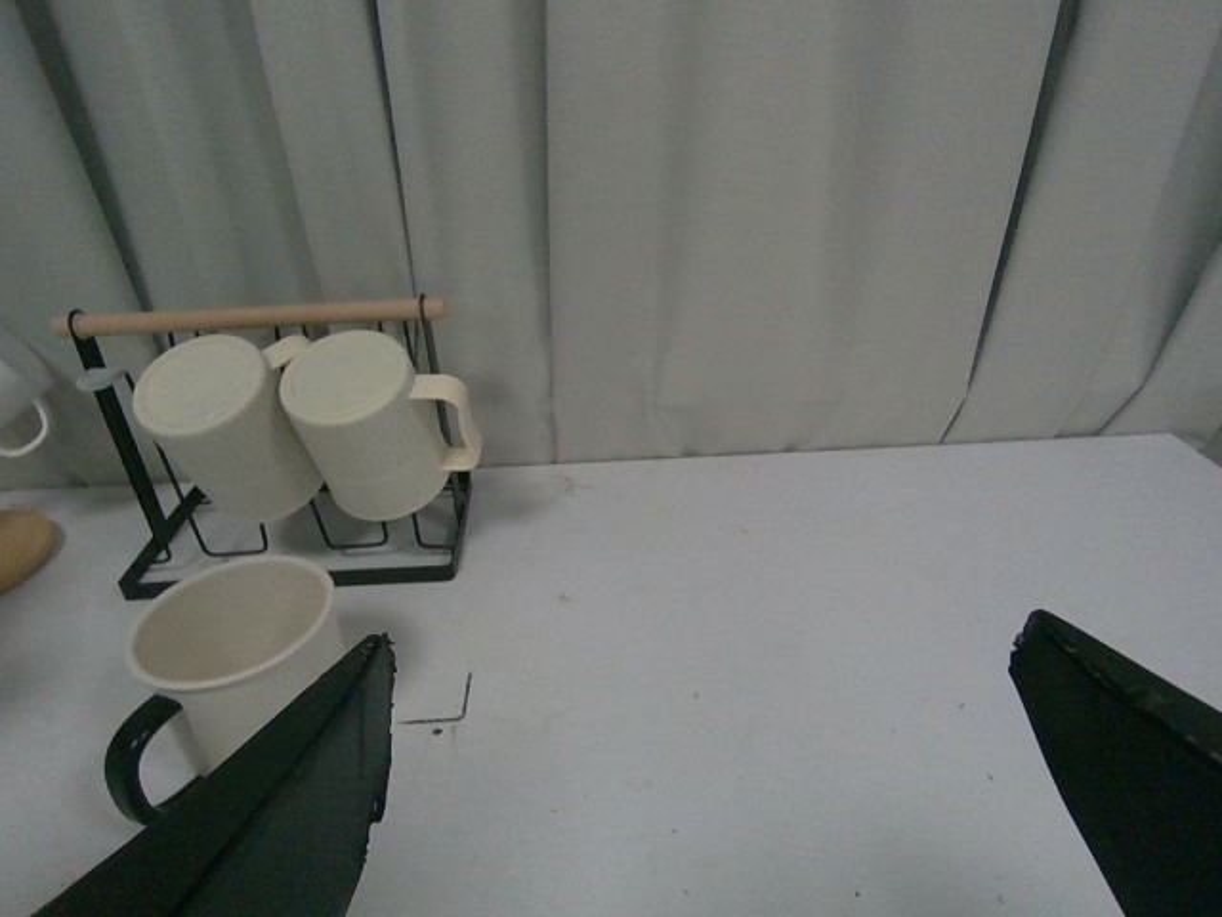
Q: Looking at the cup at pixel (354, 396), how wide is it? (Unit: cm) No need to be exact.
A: 9
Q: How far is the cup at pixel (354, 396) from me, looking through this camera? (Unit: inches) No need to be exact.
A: 17
